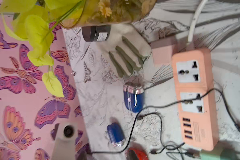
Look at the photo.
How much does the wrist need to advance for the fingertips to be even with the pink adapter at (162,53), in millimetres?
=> It's 188 millimetres.
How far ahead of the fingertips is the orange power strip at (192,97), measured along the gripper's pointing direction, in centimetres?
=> 13.1 centimetres.
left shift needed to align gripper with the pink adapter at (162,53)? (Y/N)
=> N
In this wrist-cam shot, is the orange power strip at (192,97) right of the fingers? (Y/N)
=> Y
